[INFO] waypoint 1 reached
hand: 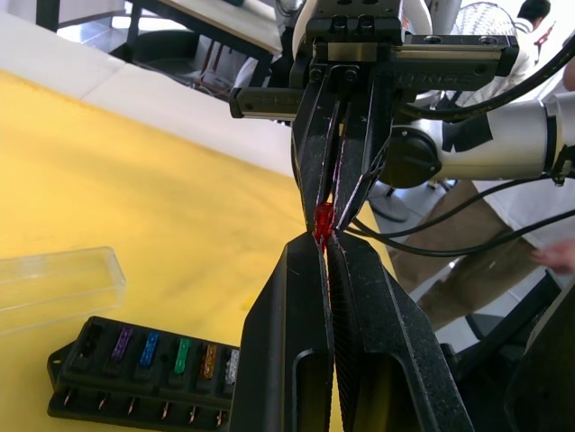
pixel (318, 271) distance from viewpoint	71 millimetres
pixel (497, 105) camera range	143 millimetres
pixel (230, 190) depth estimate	397 millimetres
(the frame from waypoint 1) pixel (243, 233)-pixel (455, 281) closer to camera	Pixel (243, 233)
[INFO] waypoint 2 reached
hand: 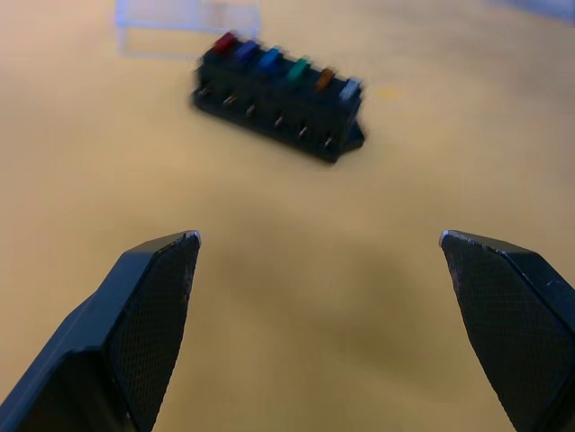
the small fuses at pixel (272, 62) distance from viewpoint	207 millimetres
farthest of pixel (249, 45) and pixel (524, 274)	Pixel (249, 45)
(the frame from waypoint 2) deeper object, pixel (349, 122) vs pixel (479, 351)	Pixel (349, 122)
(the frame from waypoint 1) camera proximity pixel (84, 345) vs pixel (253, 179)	Pixel (84, 345)
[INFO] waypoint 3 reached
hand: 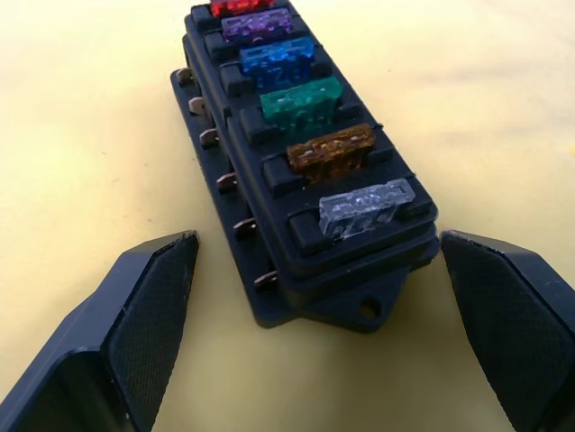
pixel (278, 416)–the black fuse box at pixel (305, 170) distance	57 millimetres
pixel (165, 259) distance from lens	80 millimetres
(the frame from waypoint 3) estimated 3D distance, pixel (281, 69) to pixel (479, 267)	73 millimetres
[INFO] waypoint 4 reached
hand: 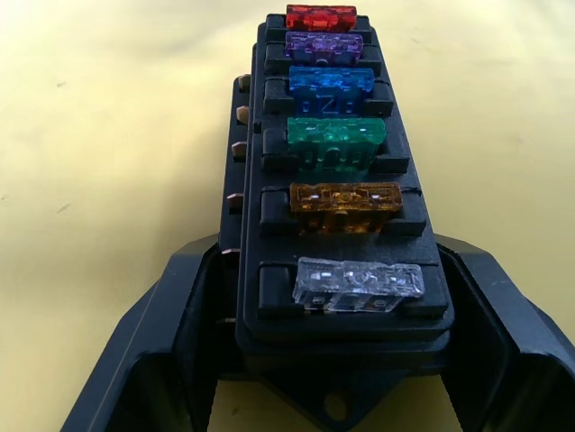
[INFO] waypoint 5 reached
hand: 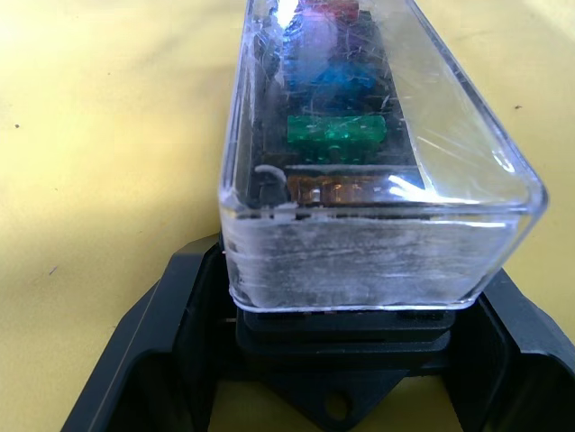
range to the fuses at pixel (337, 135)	71 millimetres
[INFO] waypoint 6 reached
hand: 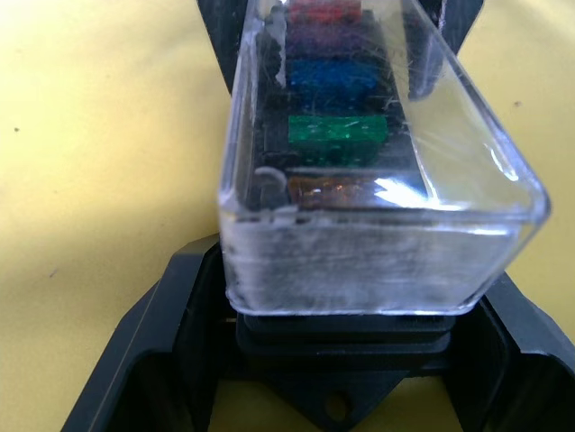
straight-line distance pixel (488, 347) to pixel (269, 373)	41 millimetres
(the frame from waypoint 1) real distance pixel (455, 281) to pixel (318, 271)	1006 millimetres
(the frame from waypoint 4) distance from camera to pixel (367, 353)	63 millimetres
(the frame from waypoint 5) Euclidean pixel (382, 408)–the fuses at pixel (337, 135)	59 millimetres
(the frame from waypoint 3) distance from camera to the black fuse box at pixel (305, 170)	82 millimetres
